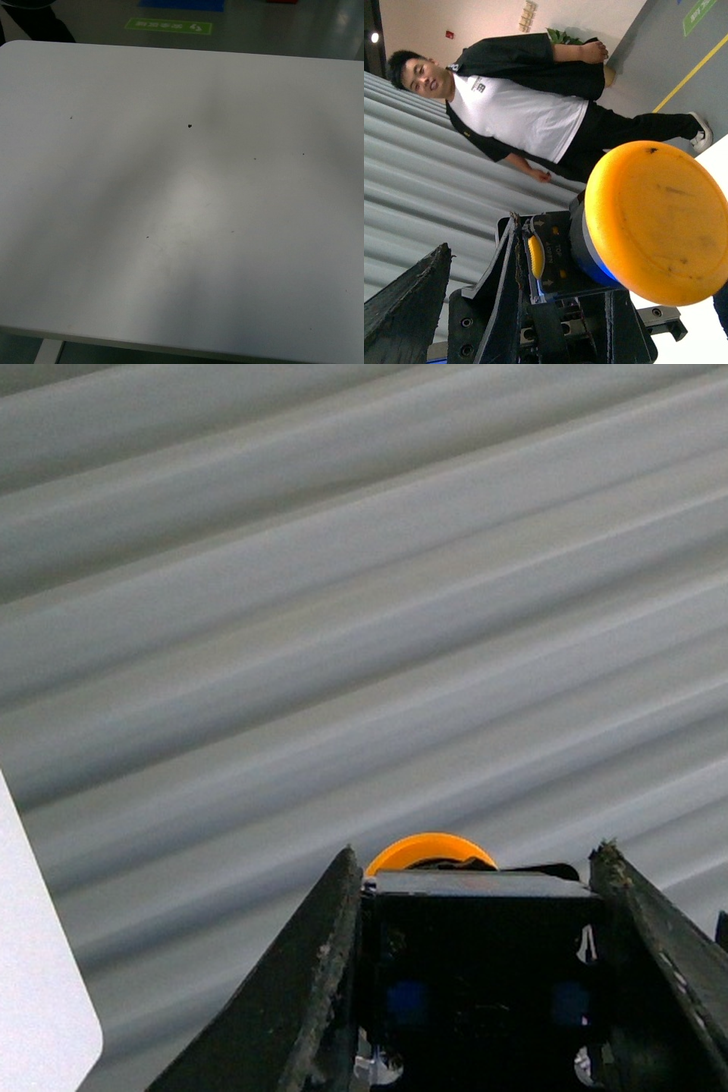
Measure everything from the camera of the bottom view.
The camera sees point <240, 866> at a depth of 92 cm.
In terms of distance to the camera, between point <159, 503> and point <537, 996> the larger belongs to point <159, 503>.
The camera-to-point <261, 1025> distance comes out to 6 cm.
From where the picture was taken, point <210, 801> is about 93 cm away.
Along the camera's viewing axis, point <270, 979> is 7 cm out.
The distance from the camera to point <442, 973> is 8 cm.
